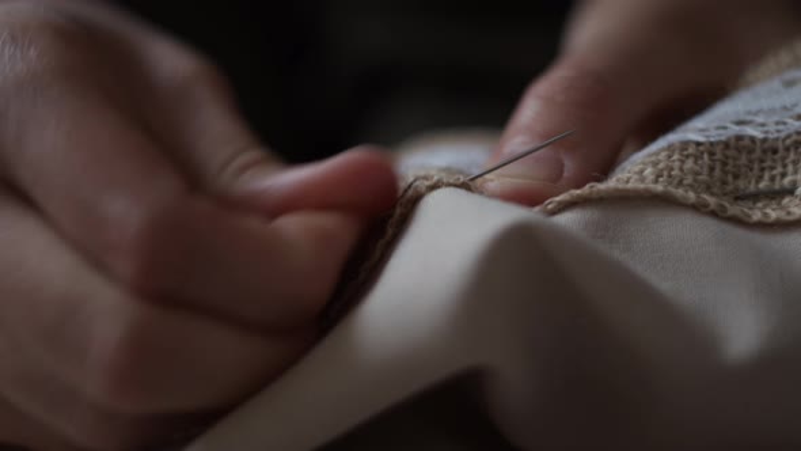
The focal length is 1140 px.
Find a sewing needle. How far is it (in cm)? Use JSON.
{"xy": [520, 156], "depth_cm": 19.4}
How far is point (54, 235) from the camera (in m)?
0.167
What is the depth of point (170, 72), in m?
0.234
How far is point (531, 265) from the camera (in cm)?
16.2
